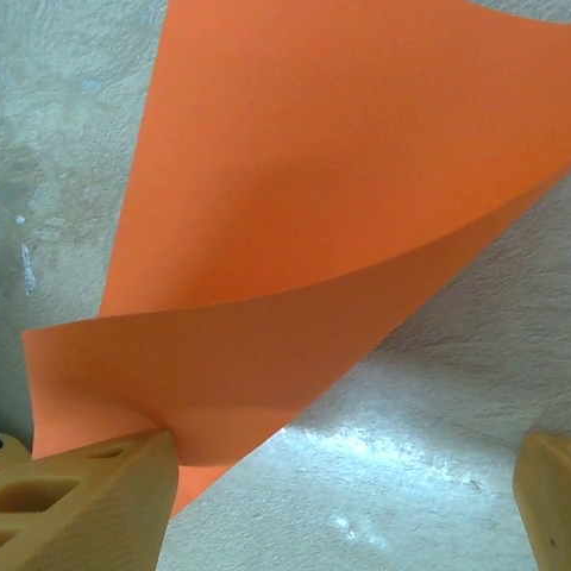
[request] So if I just push forward from here, do I pass within 4 cm of the orange sheet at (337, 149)? Yes or no?
[reply] no
[request] Suppose you drive the end effector forward by 3 cm. Would you still come up short of the orange sheet? Yes or no?
[reply] no
